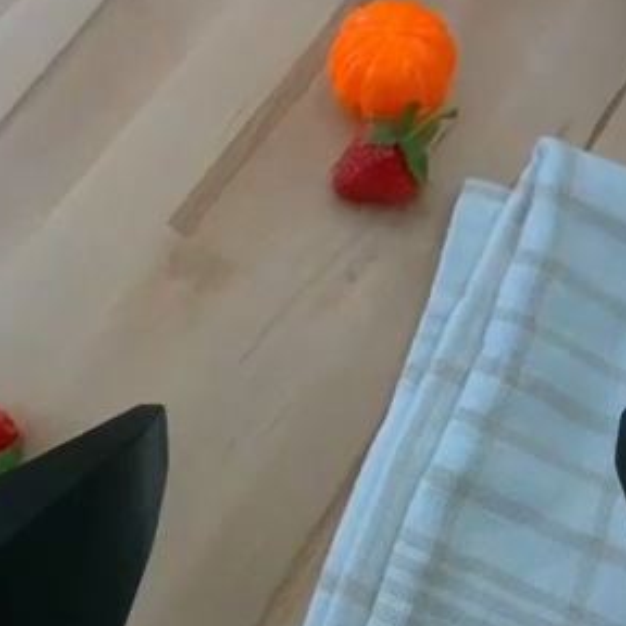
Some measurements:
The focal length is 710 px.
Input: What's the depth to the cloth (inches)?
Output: 9.7 in
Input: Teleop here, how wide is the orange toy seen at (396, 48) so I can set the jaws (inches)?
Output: 2.0 in
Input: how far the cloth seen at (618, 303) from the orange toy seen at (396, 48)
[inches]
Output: 5.1 in
